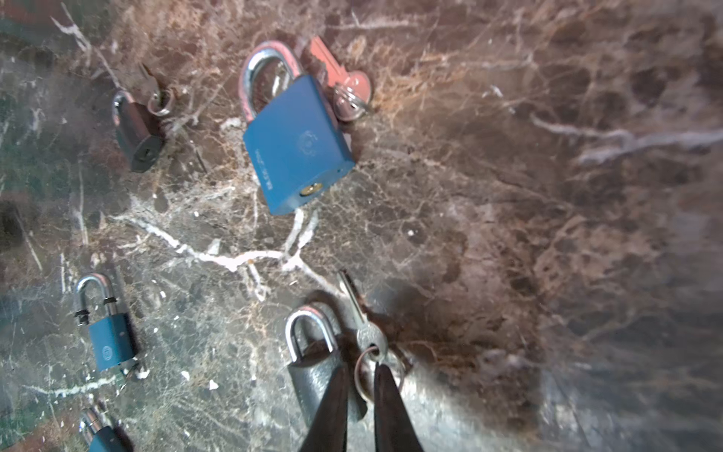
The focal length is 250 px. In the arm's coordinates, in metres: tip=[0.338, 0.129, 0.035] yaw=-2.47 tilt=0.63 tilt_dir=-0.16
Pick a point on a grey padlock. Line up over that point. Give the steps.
Grey padlock: at (313, 379)
Going straight down, the gripper lands at: (376, 354)
Offset right in the image ≈ -0.024 m
Offset up in the image ≈ -0.010 m
Image right, in the arm's axes = (cos(yaw), sin(yaw)) = (cos(-2.47), sin(-2.47)) = (-0.783, -0.622)
Image up, in the arm's axes = (-sin(yaw), cos(yaw)) = (0.622, -0.783)
Move = offset right × image right + offset up × image up = -0.024 × (-0.783, -0.622) + (-0.010) × (0.622, -0.783) = (0.013, 0.023) m
Goal = tip + move = (0.338, 0.129) + (0.013, 0.023) = (0.351, 0.152) m
Length of the move = √(0.013² + 0.023²) = 0.026 m
Already lined up (within 0.02 m)? 0.026 ≥ 0.02, so no
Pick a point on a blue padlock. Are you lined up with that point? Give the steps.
Blue padlock: at (297, 148)
Going straight down, the gripper lands at: (376, 354)
Offset right in the image ≈ -0.026 m
Offset up in the image ≈ 0.083 m
Image right, in the arm's axes = (cos(yaw), sin(yaw)) = (cos(-2.47), sin(-2.47)) = (-0.783, -0.622)
Image up, in the arm's axes = (-sin(yaw), cos(yaw)) = (0.622, -0.783)
Move = offset right × image right + offset up × image up = -0.026 × (-0.783, -0.622) + 0.083 × (0.622, -0.783) = (0.072, -0.049) m
Goal = tip + move = (0.338, 0.129) + (0.072, -0.049) = (0.410, 0.080) m
Length of the move = √(0.072² + (-0.049)²) = 0.087 m
Lined up (within 0.02 m)? 0.087 ≥ 0.02, so no
